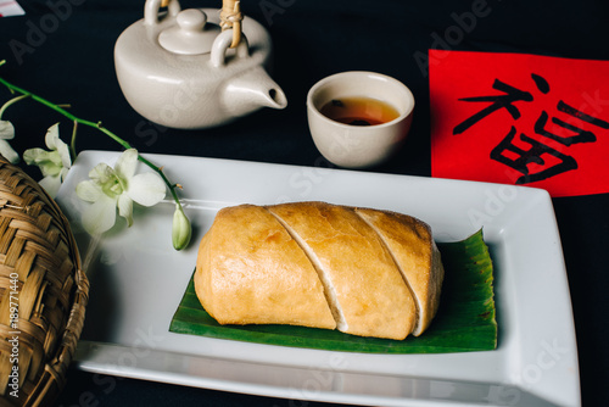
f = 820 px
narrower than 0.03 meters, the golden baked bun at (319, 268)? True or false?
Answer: false
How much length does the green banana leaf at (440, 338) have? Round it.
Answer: 0.19 meters
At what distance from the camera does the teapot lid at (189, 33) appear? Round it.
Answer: 0.59 meters
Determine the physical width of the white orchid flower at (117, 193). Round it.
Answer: 0.06 meters
